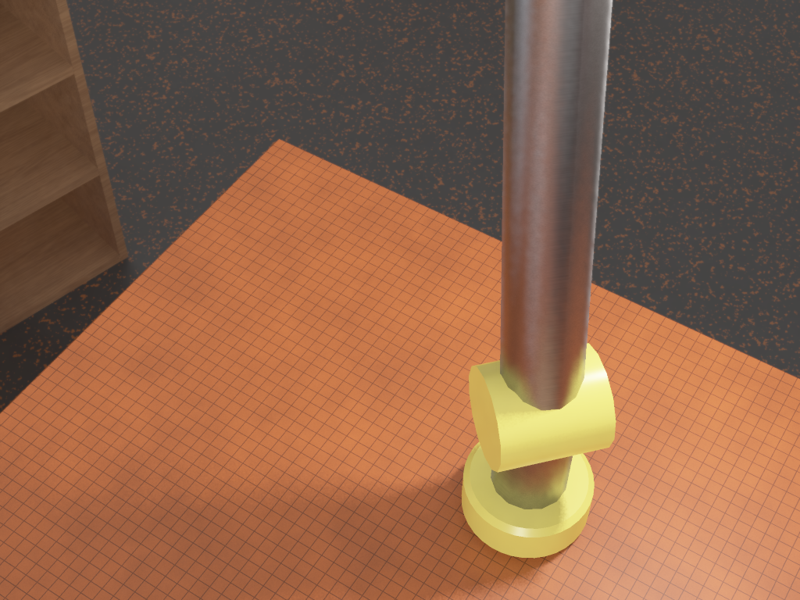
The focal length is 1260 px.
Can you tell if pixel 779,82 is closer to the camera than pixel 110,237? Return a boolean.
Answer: False
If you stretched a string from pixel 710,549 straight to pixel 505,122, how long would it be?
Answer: 0.356 m
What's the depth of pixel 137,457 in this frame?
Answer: 0.865 m
